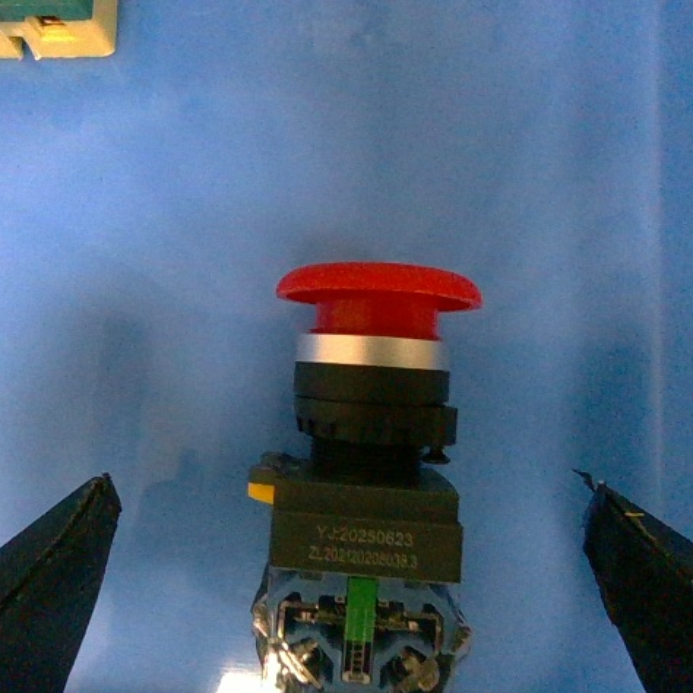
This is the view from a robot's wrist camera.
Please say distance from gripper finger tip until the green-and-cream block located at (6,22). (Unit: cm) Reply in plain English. The straight-line distance between the gripper tips and the green-and-cream block located at (6,22) is 12.2 cm.
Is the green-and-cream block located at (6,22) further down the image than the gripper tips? No.
